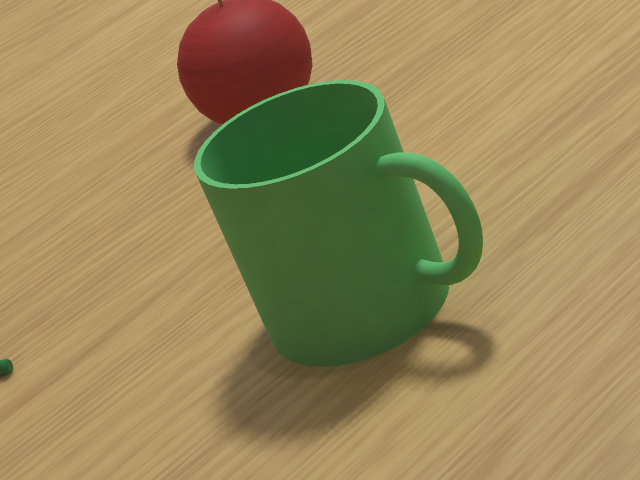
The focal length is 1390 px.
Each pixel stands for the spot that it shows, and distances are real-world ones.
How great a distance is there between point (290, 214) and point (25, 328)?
22.4 cm

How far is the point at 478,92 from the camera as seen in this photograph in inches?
30.24

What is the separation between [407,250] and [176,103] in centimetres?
36.4

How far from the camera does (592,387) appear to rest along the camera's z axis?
0.52 meters

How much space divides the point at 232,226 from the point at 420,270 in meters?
0.08

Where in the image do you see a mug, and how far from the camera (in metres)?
(333, 222), 0.558 metres

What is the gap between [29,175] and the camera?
0.89 metres

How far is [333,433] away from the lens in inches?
21.86

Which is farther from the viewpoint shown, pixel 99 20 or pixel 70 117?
pixel 99 20

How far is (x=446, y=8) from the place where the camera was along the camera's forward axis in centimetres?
88.5

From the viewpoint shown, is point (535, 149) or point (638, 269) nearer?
point (638, 269)

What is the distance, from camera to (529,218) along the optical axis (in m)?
0.64

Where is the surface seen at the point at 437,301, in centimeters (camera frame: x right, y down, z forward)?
(5.1, 2.7, 60.1)

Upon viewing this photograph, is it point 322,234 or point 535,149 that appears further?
point 535,149

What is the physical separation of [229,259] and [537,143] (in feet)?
0.55

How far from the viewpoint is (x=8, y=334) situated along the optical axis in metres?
0.72

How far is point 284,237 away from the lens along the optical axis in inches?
22.09

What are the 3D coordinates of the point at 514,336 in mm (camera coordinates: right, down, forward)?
(80, 40, 568)
